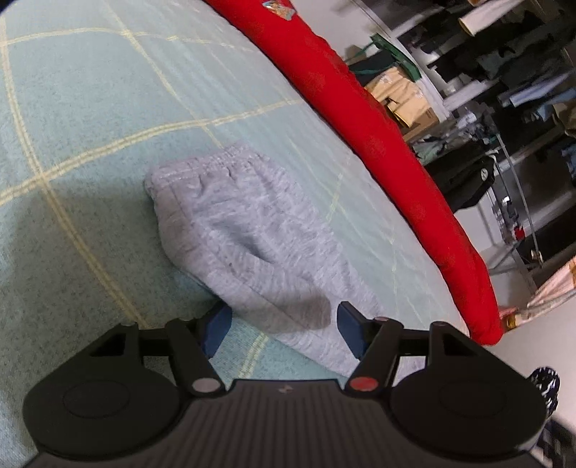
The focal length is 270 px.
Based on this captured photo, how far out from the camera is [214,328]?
0.369 feet

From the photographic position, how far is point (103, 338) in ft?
0.267

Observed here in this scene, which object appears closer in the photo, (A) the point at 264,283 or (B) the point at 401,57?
(A) the point at 264,283

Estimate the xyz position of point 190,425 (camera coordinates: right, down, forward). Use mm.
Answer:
(-22, 43, 48)

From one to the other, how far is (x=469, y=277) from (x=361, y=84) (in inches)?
51.39

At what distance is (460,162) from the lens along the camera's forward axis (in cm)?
136.4

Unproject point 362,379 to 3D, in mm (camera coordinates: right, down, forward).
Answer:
(22, 39, 67)

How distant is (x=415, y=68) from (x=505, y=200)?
160.1cm

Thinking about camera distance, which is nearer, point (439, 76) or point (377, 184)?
point (377, 184)

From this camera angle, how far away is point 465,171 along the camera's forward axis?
52.32 inches

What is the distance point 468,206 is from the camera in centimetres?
178.2

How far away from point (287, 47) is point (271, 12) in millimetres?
121

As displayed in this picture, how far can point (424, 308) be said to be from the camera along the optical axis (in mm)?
425

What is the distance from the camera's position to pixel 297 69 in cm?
46.7

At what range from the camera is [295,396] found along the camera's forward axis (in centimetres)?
6.1

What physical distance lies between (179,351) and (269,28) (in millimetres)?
609

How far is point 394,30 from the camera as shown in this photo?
1570mm

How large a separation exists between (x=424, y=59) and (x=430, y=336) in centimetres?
258.9

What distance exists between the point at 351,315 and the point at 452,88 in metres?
2.658

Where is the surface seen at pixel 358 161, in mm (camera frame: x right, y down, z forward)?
(157, -173, 548)

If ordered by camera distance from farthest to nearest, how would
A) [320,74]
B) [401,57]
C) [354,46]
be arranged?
[354,46] → [401,57] → [320,74]

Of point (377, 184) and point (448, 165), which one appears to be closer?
point (377, 184)

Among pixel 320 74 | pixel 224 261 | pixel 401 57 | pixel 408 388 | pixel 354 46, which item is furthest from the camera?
pixel 354 46
